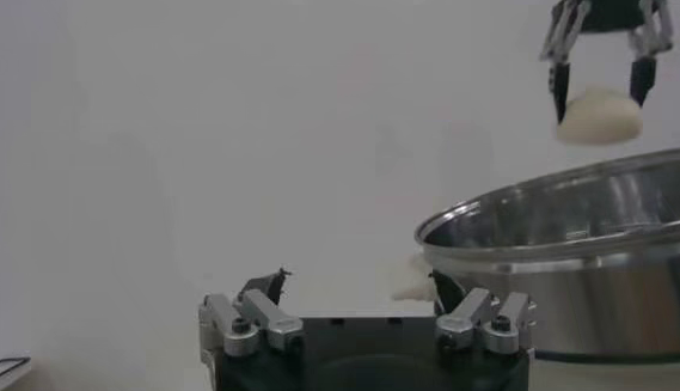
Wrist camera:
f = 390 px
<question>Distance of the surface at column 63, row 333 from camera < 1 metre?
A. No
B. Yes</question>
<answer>B</answer>
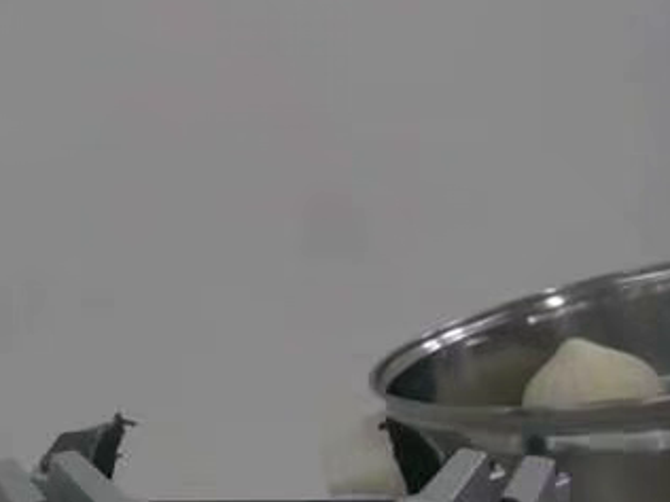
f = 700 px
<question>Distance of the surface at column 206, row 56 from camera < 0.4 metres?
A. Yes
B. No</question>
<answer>B</answer>
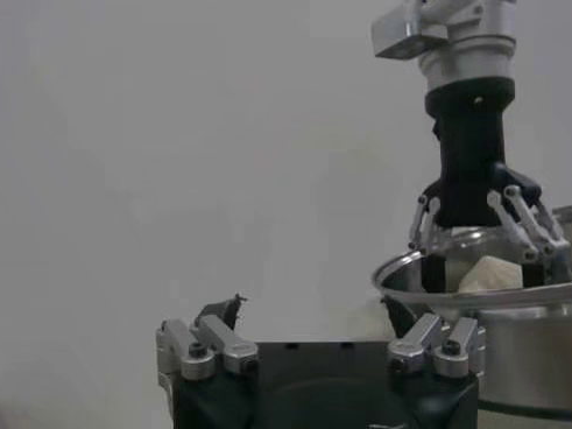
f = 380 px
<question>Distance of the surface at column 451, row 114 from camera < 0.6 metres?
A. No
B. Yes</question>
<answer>B</answer>
